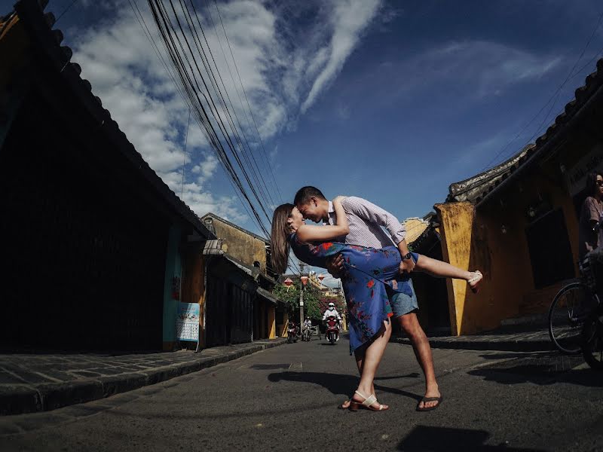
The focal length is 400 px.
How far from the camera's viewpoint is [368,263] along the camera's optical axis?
274 cm

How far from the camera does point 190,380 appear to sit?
4.86 m

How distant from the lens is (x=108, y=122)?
5.31 m

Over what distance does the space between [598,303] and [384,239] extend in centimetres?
178

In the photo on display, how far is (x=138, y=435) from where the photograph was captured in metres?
2.20

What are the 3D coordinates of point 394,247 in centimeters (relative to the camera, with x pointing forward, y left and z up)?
(288, -68, -16)

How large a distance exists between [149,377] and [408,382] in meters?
2.72

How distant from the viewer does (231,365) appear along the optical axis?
7173mm

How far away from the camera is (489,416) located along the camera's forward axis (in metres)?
2.14

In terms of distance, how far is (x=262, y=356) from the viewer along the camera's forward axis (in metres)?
9.63

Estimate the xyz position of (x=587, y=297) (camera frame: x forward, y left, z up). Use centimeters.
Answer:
(325, -241, -61)

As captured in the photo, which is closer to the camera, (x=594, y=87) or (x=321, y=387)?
(x=321, y=387)

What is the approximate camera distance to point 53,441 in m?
1.98

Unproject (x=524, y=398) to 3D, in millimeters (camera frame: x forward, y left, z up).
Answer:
(2412, -1384, -1070)

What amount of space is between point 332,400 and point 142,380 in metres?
2.22

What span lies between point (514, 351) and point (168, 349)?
719 cm

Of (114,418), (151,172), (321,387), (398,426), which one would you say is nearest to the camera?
(398,426)

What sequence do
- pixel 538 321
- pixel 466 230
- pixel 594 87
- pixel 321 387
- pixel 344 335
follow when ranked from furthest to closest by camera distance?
pixel 344 335, pixel 466 230, pixel 538 321, pixel 594 87, pixel 321 387

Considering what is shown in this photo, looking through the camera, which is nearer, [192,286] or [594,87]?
[594,87]

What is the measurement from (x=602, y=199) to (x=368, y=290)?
5950mm

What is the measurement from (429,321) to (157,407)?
14685 millimetres

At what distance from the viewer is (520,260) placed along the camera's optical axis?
9959 millimetres

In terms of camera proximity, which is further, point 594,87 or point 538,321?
point 538,321
